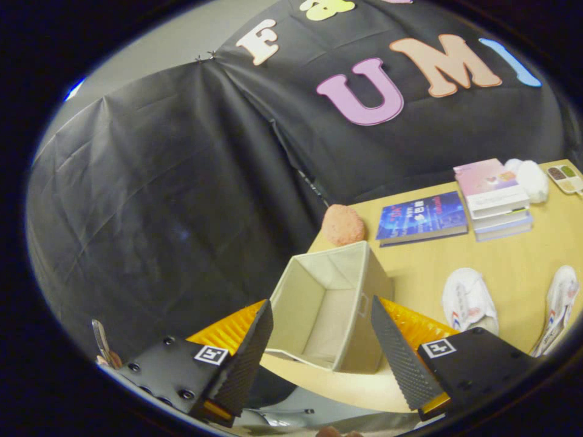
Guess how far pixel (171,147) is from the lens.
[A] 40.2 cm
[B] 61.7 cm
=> B
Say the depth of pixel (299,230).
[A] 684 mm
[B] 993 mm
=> B
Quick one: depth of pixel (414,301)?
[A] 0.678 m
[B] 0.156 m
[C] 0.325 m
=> C
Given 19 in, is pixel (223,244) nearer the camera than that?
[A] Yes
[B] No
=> B
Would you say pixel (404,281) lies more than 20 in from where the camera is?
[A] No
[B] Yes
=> A
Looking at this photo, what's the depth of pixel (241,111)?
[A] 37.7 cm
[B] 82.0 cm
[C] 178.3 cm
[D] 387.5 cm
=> B
